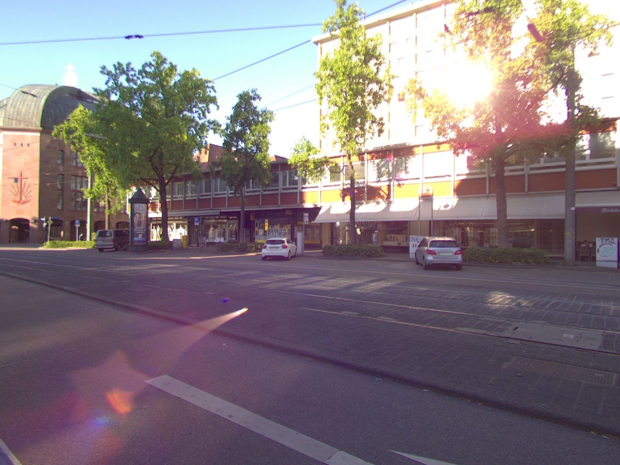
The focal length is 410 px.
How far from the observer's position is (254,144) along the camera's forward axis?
1425 inches

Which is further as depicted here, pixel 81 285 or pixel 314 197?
pixel 314 197

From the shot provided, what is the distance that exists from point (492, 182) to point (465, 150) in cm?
282

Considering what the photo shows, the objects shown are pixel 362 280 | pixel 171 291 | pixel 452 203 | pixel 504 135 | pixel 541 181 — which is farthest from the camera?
pixel 452 203

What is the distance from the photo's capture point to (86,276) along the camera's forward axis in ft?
41.8

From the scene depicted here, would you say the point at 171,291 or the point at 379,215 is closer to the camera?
the point at 171,291

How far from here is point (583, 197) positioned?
75.0ft

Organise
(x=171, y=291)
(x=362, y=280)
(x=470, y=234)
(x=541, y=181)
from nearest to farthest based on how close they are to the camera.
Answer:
(x=171, y=291) < (x=362, y=280) < (x=541, y=181) < (x=470, y=234)

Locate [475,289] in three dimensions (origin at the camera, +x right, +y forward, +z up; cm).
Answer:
(418, 1054, -139)

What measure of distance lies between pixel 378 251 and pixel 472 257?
259 inches

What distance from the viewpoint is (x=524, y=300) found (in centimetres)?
861

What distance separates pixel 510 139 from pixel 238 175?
19551 mm

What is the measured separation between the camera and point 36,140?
59.0m

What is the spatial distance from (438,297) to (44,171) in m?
66.5

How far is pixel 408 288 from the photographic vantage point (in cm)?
1042

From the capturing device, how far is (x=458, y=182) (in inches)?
1108

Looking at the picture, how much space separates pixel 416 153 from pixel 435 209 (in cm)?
439

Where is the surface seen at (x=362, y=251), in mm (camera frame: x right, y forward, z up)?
(3365, 26822, -1178)

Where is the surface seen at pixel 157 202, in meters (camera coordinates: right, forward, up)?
(-17.85, 47.96, 3.38)

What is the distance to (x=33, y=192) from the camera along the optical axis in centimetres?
5886

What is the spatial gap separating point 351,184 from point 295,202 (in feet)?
19.0

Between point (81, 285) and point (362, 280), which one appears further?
point (362, 280)

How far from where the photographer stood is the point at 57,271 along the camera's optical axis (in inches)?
581
